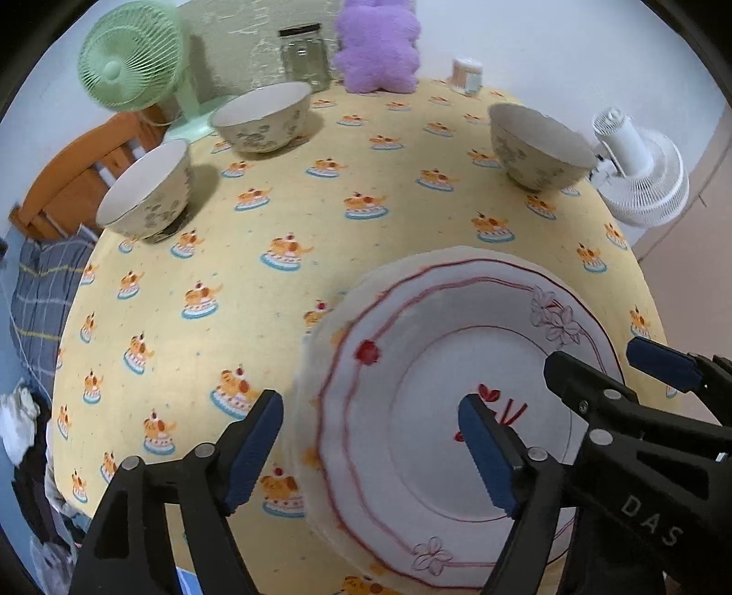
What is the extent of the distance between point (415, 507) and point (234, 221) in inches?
10.73

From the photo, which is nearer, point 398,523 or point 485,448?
point 485,448

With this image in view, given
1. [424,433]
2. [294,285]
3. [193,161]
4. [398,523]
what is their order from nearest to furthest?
[398,523], [424,433], [294,285], [193,161]

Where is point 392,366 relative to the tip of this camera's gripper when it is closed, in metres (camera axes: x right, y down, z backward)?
(0.012, -0.011, -0.011)

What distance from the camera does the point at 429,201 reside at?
0.238m

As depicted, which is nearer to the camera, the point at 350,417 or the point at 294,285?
the point at 350,417

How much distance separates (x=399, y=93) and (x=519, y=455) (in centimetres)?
50.6

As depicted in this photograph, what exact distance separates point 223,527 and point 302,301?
168 millimetres

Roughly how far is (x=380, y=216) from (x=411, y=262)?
90 mm

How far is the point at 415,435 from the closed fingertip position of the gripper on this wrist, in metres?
0.038

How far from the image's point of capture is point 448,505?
12.4 centimetres

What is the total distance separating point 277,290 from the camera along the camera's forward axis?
20.5 cm

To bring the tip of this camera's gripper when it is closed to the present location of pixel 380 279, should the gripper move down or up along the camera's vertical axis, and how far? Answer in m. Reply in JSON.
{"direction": "up", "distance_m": 0.058}

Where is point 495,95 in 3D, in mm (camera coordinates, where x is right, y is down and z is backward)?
(242, -429, -370)

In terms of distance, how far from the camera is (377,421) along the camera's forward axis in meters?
0.134

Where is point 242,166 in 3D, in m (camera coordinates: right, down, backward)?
(-0.154, -0.186, -0.279)

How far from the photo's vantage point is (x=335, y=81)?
15.16 inches

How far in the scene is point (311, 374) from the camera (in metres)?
0.137

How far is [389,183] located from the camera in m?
0.250

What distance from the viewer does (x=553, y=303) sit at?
142mm

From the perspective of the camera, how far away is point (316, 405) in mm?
129

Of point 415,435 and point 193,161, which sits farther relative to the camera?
point 193,161

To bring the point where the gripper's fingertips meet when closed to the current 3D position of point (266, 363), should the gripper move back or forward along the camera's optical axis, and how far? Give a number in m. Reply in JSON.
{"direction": "forward", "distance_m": 0.052}

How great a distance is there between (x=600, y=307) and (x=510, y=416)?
154 millimetres

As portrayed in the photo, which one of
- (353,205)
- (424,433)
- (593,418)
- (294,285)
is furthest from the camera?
(353,205)

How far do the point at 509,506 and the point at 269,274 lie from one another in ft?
0.696

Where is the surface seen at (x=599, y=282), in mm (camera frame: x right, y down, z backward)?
(220, -36, -201)
